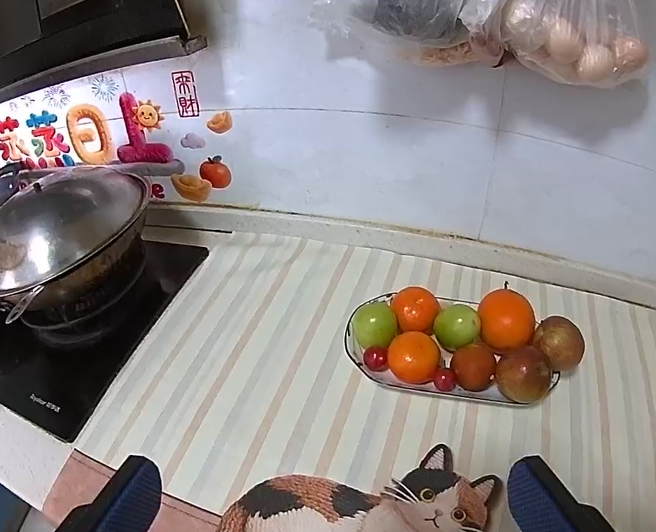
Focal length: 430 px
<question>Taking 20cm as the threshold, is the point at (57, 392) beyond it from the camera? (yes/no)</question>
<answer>Yes.</answer>
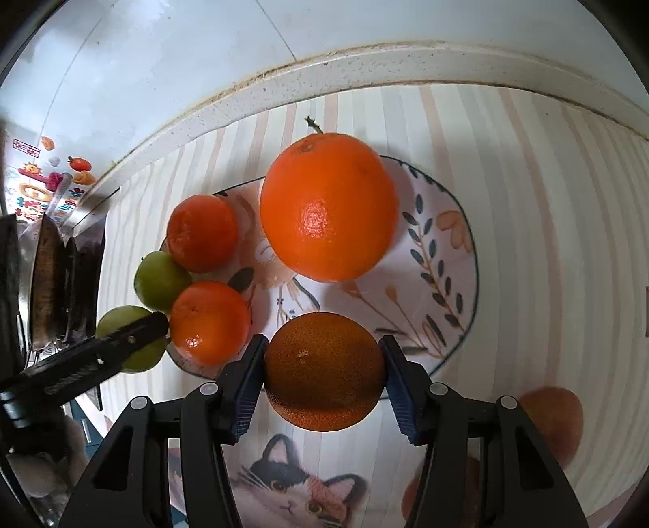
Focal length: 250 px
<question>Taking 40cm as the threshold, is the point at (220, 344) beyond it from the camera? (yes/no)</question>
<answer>No.</answer>
